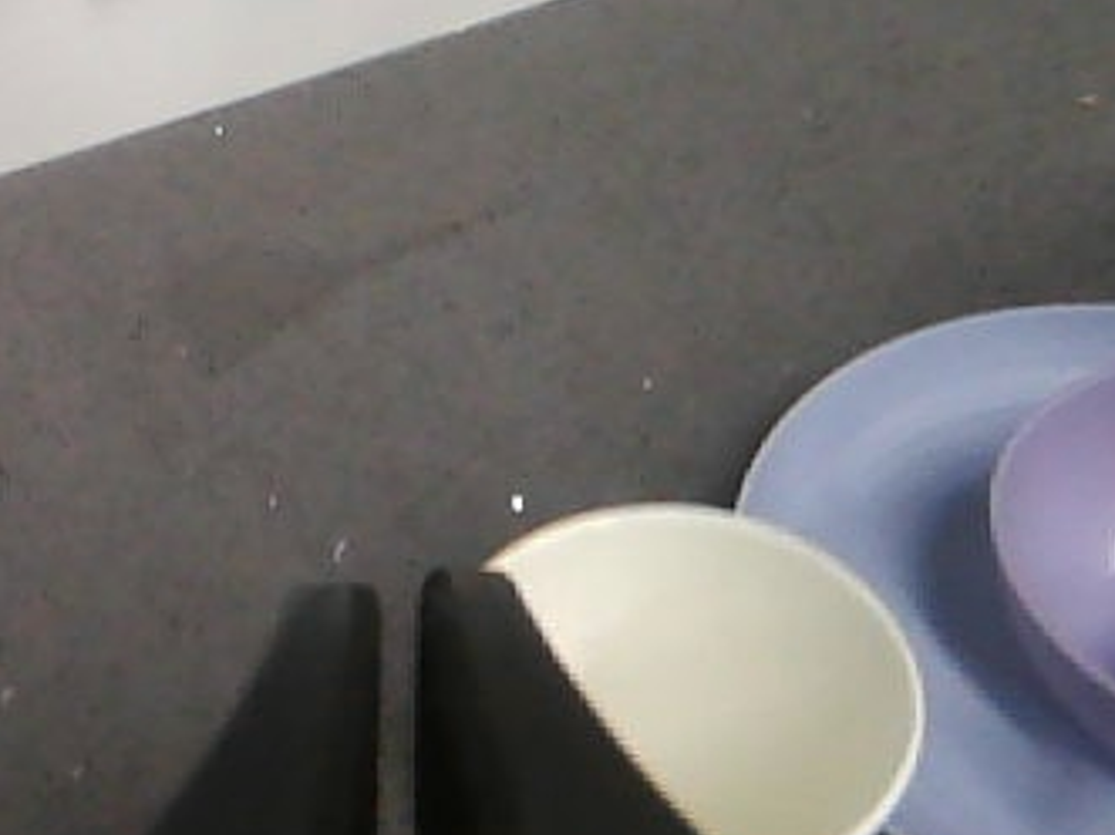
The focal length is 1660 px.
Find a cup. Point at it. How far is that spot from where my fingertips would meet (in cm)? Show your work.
Where the fingertips would meet: pixel (400, 673), depth ~ 12.0 cm
Cup: pixel (729, 651), depth ~ 34.9 cm
Ahead = object depth - fingertip depth = 34.9 - 12.0 = 22.9 cm
Right of the fingertips ~ 6.9 cm
Down from the fingertips ~ 5.2 cm
Total distance = sqrt(ahead**2 + right**2 + down**2) = sqrt(22.9**2 + 6.9**2 + 5.2**2) = 24.5 cm
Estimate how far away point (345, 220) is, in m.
0.637
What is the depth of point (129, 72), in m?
0.694
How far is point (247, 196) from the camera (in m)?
0.656
